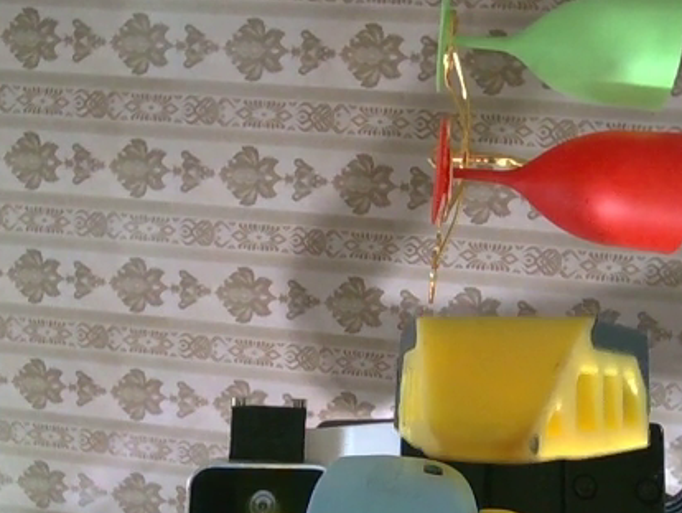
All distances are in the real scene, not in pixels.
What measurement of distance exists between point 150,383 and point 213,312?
0.128 m

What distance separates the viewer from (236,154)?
2.531 ft

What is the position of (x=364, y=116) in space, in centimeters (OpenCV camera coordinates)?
(2.8, -15.7, 74.1)

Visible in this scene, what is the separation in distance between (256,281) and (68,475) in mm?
380

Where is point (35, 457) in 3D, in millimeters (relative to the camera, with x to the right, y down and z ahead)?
(-411, 271, 864)

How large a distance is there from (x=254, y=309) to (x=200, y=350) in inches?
3.53

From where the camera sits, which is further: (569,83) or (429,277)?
(429,277)

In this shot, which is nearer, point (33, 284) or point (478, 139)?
point (478, 139)

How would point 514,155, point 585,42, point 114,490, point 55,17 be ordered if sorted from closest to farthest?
point 585,42, point 514,155, point 55,17, point 114,490

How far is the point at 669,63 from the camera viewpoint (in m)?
0.442

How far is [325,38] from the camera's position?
741 millimetres

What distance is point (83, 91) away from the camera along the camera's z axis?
0.795 m

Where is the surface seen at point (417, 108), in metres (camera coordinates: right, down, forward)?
(0.086, -0.165, 0.730)

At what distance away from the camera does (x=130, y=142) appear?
791 millimetres

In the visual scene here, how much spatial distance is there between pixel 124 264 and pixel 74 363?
150 mm

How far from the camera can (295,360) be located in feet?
2.578

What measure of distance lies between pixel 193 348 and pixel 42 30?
1.370 ft

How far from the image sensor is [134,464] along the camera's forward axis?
2.756 ft

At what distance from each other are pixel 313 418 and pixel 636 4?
1.842 feet

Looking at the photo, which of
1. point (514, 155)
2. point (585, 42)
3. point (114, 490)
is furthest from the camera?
point (114, 490)

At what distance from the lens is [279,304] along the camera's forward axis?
782mm

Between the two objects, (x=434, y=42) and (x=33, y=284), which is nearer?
(x=434, y=42)

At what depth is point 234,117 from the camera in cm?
76.7
